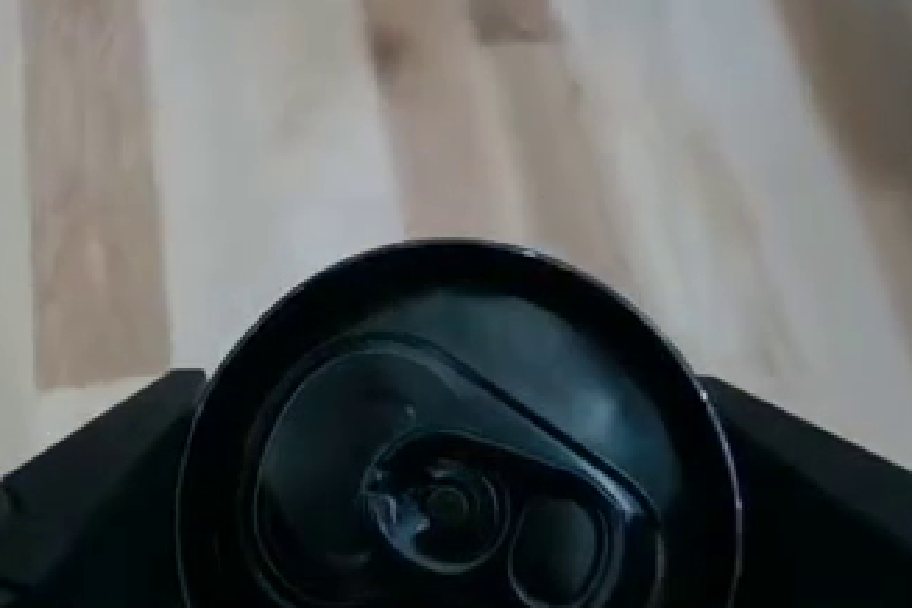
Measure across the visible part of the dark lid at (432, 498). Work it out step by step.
True size ≈ 5.5 cm
Endpoints: (179, 500), (734, 496)
Size in pixels = sqrt((734 - 179)^2 + (500 - 496)^2) = 555 px
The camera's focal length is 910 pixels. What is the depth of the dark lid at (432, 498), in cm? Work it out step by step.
Depth = focal length * true size / size in pixels = 910 * 5.5 / 555 = 9.0 cm
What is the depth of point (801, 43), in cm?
38.2
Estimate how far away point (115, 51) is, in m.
0.359
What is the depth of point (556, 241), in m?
0.340
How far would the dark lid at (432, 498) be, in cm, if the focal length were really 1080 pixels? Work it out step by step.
Depth = focal length * true size / size in pixels = 1080 * 5.5 / 555 = 10.7 cm
